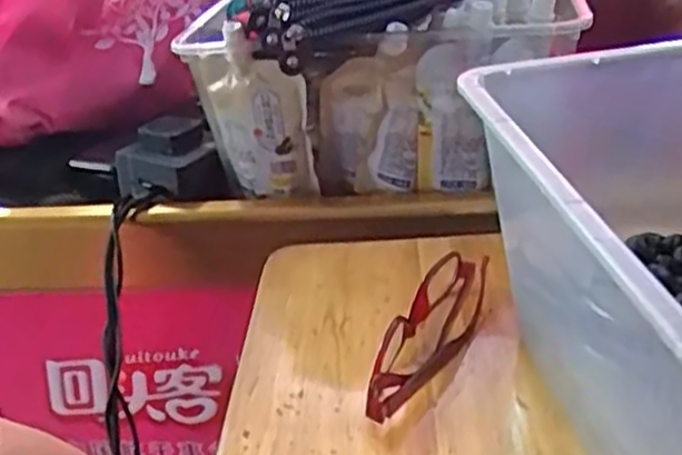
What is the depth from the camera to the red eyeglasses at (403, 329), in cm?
42.6
